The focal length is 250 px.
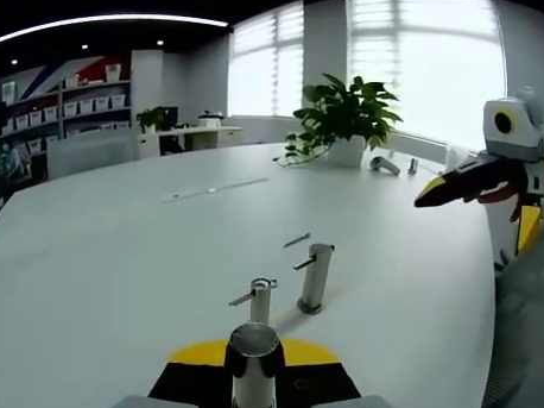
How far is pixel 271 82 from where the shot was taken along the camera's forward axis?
3.483 metres

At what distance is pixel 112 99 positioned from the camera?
13.174 feet

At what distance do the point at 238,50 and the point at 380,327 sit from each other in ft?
15.385

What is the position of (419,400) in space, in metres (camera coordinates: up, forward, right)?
(-0.142, 0.121, 0.118)

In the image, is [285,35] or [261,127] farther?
[261,127]

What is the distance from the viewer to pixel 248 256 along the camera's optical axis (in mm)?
311

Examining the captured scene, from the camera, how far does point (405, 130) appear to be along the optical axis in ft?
7.371

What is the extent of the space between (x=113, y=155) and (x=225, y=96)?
385.3 centimetres

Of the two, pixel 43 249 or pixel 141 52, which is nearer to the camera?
pixel 43 249

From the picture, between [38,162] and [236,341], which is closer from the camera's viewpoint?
[236,341]

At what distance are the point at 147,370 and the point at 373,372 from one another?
0.576ft

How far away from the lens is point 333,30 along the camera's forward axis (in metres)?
2.464

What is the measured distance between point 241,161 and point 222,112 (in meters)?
3.968

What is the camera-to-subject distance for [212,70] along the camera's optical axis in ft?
14.624

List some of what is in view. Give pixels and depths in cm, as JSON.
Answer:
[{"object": "short upright steel pin", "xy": [254, 370], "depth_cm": 8.6}]

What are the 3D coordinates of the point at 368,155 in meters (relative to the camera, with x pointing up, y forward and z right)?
(0.285, 1.351, 0.554)

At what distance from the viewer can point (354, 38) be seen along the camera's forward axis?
2.356 meters

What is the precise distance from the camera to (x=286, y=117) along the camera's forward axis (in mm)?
3332
